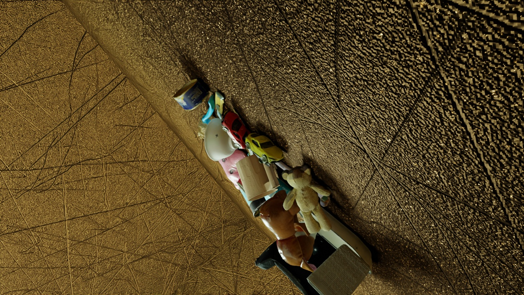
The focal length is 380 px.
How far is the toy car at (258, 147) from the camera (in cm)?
89.6
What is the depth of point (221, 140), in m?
0.99
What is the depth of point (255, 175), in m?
0.93
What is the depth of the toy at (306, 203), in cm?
77.8
